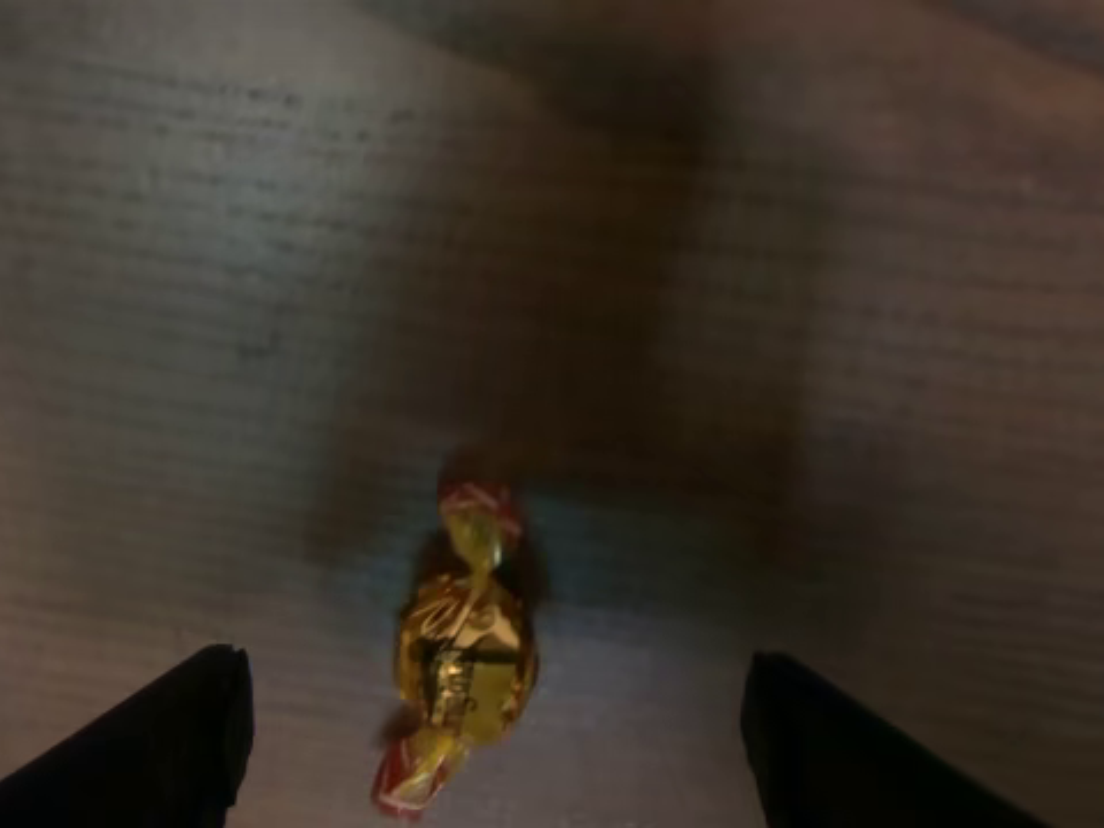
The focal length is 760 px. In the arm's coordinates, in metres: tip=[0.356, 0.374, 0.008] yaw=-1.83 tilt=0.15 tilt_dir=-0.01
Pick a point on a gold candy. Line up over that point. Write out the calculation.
Gold candy: pixel (461, 645)
Going straight down, the gripper lands at: (511, 623)
Offset right in the image ~ -0.006 m
Offset up in the image ~ -0.004 m
Image right, in the arm's axes = (cos(yaw), sin(yaw)) = (cos(-1.83), sin(-1.83)) = (-0.256, -0.967)
Image up, in the arm's axes = (-sin(yaw), cos(yaw)) = (0.967, -0.256)
Move = offset right * image right + offset up * image up = -0.006 * (-0.256, -0.967) + (-0.004) * (0.967, -0.256) = (-0.002, 0.007) m
Goal = tip + move = (0.356, 0.374) + (-0.002, 0.007) = (0.354, 0.381) m
Distance to move = sqrt((-0.002)**2 + 0.007**2) = 0.007 m
Lined up already (within 0.02 m)? 0.007 < 0.02, so yes
